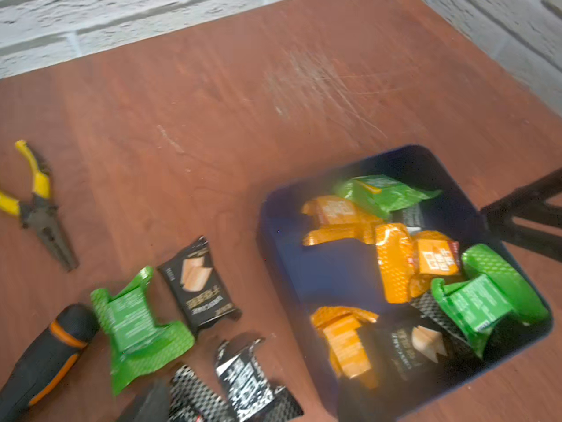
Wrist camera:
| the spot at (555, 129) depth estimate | 44.4 cm. |
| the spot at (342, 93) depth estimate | 43.0 cm. |
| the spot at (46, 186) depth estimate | 29.0 cm. |
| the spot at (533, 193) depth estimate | 18.3 cm. |
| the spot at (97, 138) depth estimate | 34.1 cm. |
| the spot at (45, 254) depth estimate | 26.9 cm. |
